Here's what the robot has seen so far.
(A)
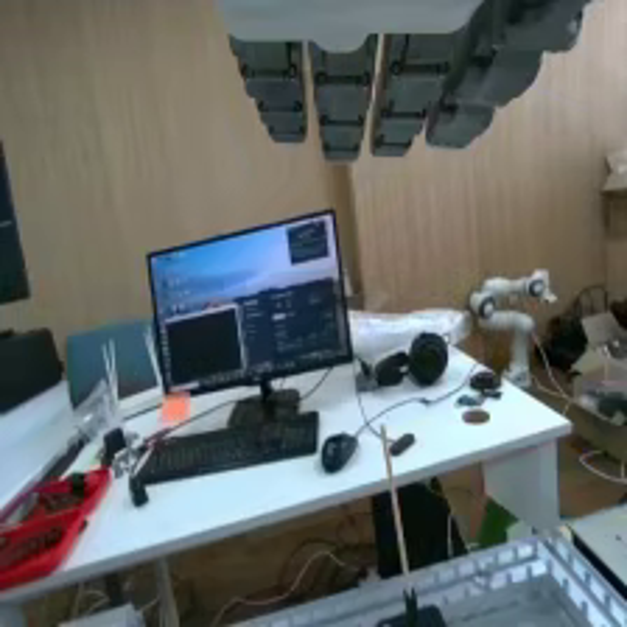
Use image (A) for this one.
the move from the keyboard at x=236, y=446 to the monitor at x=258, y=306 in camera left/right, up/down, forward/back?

right 3.4 cm, then up 25.6 cm, then forward 13.3 cm

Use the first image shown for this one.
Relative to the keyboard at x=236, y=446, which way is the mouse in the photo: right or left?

right

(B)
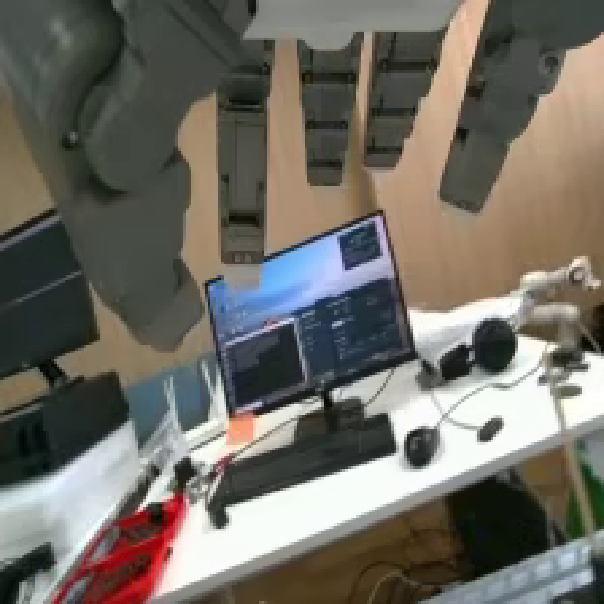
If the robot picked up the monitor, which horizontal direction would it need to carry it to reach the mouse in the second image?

right

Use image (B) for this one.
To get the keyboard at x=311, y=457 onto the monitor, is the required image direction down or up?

up

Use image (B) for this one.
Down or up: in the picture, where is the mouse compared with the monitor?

down

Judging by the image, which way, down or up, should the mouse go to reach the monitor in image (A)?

up

